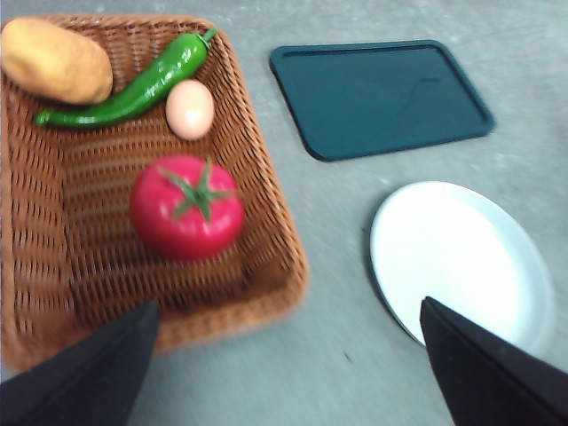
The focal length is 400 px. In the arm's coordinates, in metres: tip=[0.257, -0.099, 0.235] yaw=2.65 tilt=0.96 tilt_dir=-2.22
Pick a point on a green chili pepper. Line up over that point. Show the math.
Green chili pepper: at (133, 89)
Where the gripper would land: (232, 412)
Error right in the image ~ -0.113 m
Error up in the image ~ 0.251 m
Image right, in the arm's axes = (cos(yaw), sin(yaw)) = (cos(2.65), sin(2.65)) = (-0.882, 0.472)
Image up, in the arm's axes = (-sin(yaw), cos(yaw)) = (-0.472, -0.882)
Move = error right * image right + error up * image up = -0.113 * (-0.882, 0.472) + 0.251 * (-0.472, -0.882) = (-0.019, -0.275) m
New position = tip + move = (0.257, -0.099) + (-0.019, -0.275) = (0.238, -0.374) m
Length of the move = sqrt((-0.019)**2 + (-0.275)**2) = 0.276 m
Lined up already (within 0.02 m)? 0.276 >= 0.02, so no
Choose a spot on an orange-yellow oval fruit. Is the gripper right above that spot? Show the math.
Orange-yellow oval fruit: at (55, 62)
Where the gripper would land: (232, 412)
Error right in the image ~ -0.154 m
Error up in the image ~ 0.214 m
Image right, in the arm's axes = (cos(yaw), sin(yaw)) = (cos(2.65), sin(2.65)) = (-0.882, 0.472)
Image up, in the arm's axes = (-sin(yaw), cos(yaw)) = (-0.472, -0.882)
Move = error right * image right + error up * image up = -0.154 * (-0.882, 0.472) + 0.214 * (-0.472, -0.882) = (0.035, -0.261) m
New position = tip + move = (0.257, -0.099) + (0.035, -0.261) = (0.292, -0.360) m
Length of the move = sqrt(0.035**2 + (-0.261)**2) = 0.263 m
Lined up (within 0.02 m)? 0.263 >= 0.02, so no
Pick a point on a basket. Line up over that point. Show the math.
Basket: at (53, 257)
Where the gripper would land: (232, 412)
Error right in the image ~ -0.140 m
Error up in the image ~ 0.094 m
Image right, in the arm's axes = (cos(yaw), sin(yaw)) = (cos(2.65), sin(2.65)) = (-0.882, 0.472)
Image up, in the arm's axes = (-sin(yaw), cos(yaw)) = (-0.472, -0.882)
Move = error right * image right + error up * image up = -0.140 * (-0.882, 0.472) + 0.094 * (-0.472, -0.882) = (0.079, -0.149) m
New position = tip + move = (0.257, -0.099) + (0.079, -0.149) = (0.336, -0.248) m
Length of the move = sqrt(0.079**2 + (-0.149)**2) = 0.169 m
Lined up already (within 0.02 m)? 0.169 >= 0.02, so no
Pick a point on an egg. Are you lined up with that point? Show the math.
Egg: at (190, 109)
Where the gripper would land: (232, 412)
Error right in the image ~ -0.061 m
Error up in the image ~ 0.230 m
Image right, in the arm's axes = (cos(yaw), sin(yaw)) = (cos(2.65), sin(2.65)) = (-0.882, 0.472)
Image up, in the arm's axes = (-sin(yaw), cos(yaw)) = (-0.472, -0.882)
Move = error right * image right + error up * image up = -0.061 * (-0.882, 0.472) + 0.230 * (-0.472, -0.882) = (-0.055, -0.232) m
New position = tip + move = (0.257, -0.099) + (-0.055, -0.232) = (0.202, -0.331) m
Length of the move = sqrt((-0.055)**2 + (-0.232)**2) = 0.238 m
Lined up (within 0.02 m)? 0.238 >= 0.02, so no
